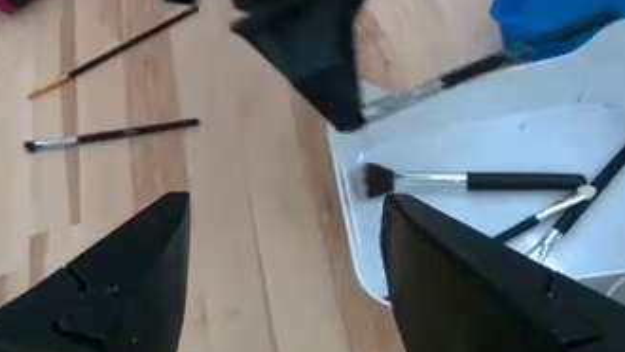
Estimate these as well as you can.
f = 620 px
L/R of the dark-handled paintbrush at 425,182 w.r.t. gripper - Right.
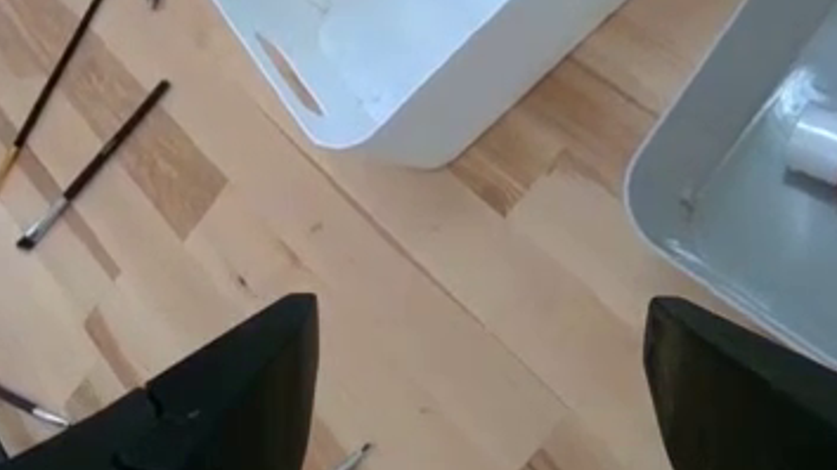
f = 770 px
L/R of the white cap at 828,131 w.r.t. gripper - Right.
